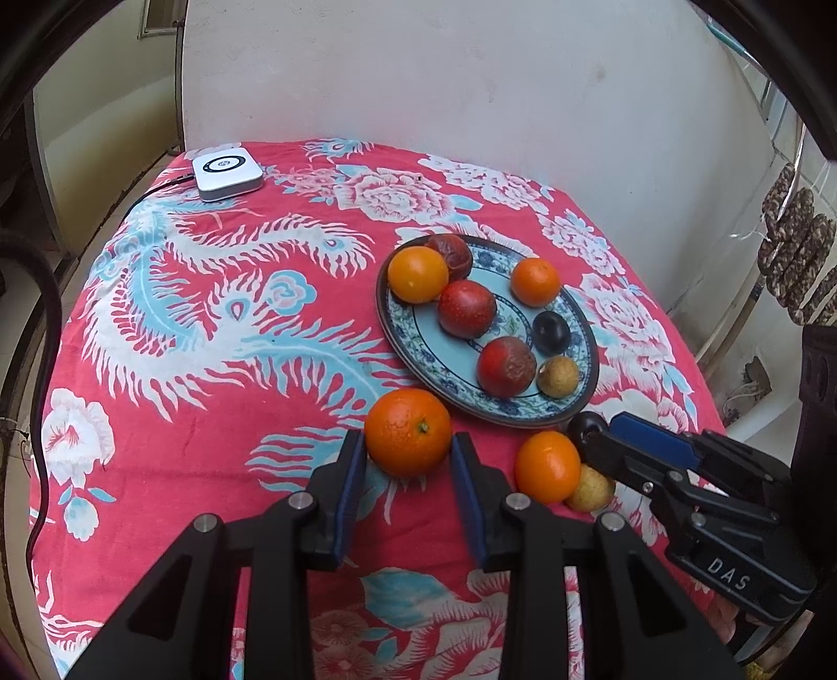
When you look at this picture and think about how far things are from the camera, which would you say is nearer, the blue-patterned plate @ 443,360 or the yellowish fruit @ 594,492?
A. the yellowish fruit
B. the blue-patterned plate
A. the yellowish fruit
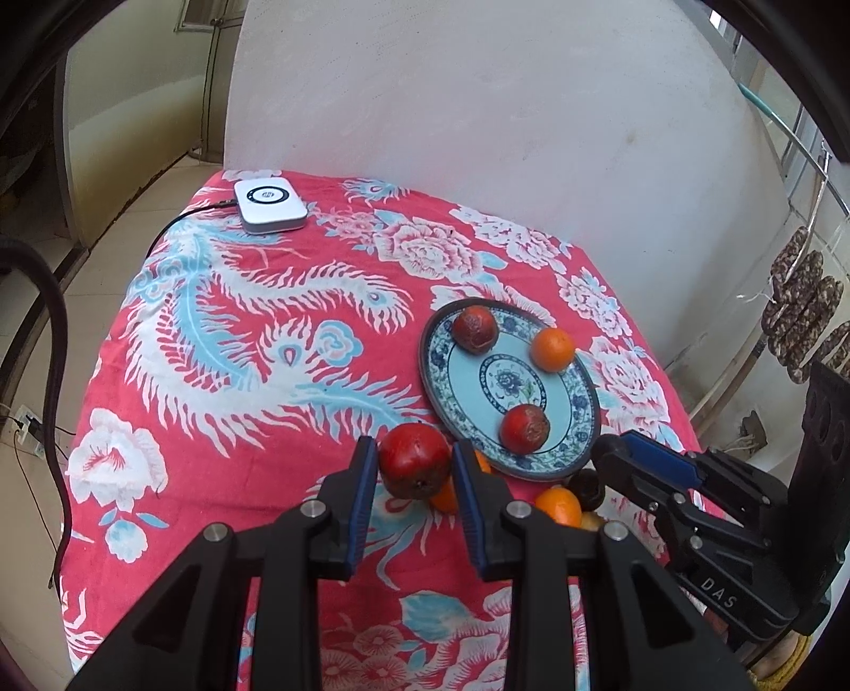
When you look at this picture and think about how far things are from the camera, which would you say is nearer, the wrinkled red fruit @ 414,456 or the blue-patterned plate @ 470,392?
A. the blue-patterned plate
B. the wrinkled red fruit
B. the wrinkled red fruit
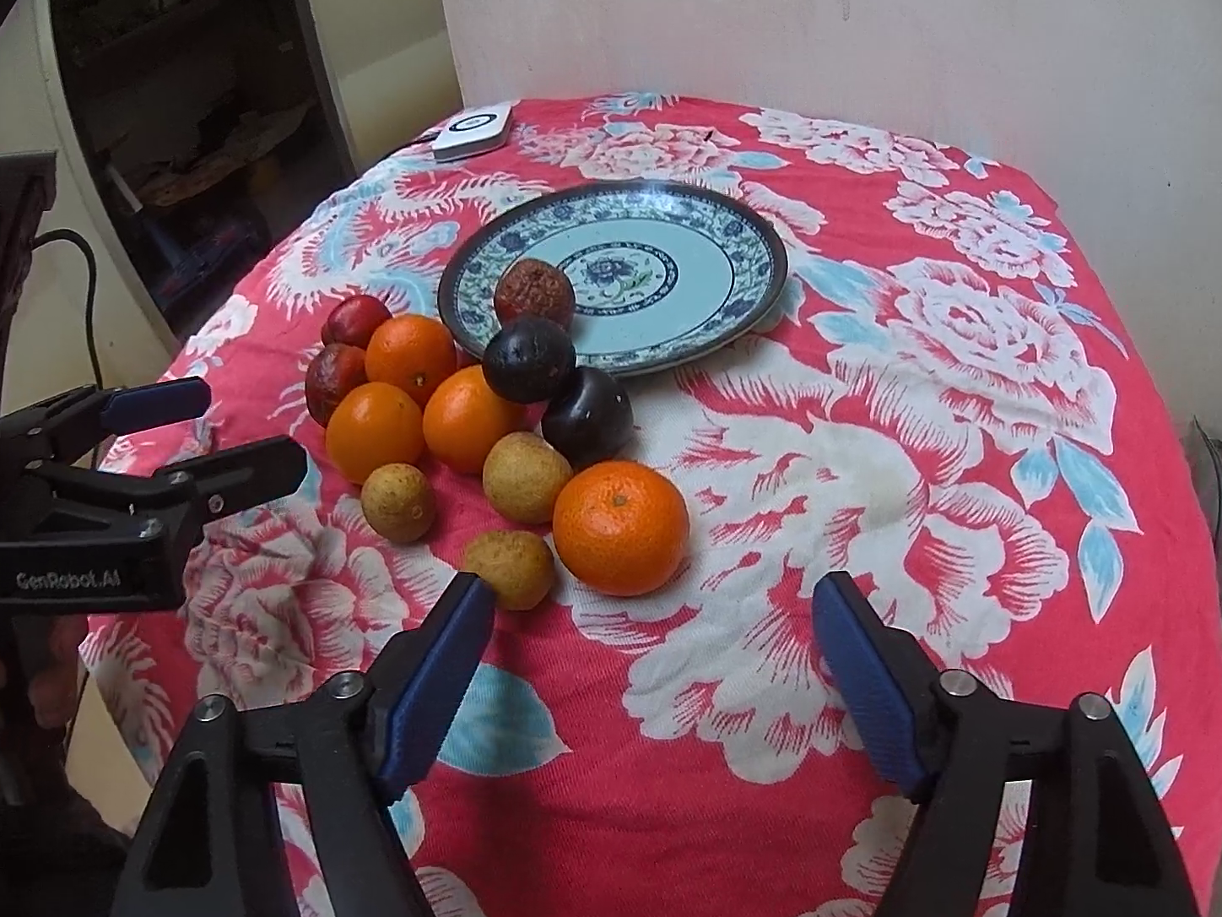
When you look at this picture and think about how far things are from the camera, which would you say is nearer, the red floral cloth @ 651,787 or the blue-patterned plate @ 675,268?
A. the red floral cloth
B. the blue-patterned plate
A. the red floral cloth
